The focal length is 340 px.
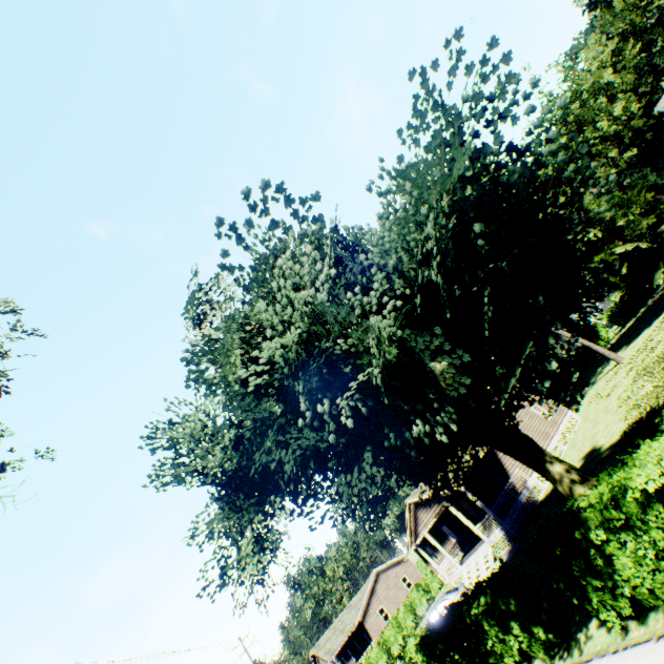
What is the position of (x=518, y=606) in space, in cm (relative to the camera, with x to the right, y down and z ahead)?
(527, 777, 954)

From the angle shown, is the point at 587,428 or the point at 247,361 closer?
the point at 247,361

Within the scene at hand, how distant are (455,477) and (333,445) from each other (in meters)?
5.85

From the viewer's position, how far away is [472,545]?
28.6 m

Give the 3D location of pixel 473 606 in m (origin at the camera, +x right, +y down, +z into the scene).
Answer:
(4.35, 8.47, 10.40)

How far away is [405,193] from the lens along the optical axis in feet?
22.3

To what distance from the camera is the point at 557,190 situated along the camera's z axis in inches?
1232

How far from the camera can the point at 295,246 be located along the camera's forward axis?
825cm

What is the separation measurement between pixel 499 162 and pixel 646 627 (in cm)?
965

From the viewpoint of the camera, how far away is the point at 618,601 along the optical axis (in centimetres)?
707

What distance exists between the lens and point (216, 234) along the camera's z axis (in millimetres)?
9734

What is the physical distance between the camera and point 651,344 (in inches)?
969

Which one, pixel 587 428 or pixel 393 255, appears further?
pixel 587 428

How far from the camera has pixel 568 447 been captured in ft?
86.8

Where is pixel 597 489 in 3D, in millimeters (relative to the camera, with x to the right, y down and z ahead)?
(5862, 3471, 7459)

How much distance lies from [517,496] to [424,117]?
2755 cm

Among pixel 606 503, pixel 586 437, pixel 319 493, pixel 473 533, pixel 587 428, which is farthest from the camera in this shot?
pixel 473 533

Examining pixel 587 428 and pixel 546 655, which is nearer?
pixel 546 655

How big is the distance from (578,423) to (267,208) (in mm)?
33138

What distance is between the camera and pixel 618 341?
1719 inches

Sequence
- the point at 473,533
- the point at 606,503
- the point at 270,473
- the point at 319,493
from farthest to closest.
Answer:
the point at 473,533
the point at 270,473
the point at 319,493
the point at 606,503

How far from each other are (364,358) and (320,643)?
53116 millimetres

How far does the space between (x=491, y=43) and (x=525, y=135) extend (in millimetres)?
1419
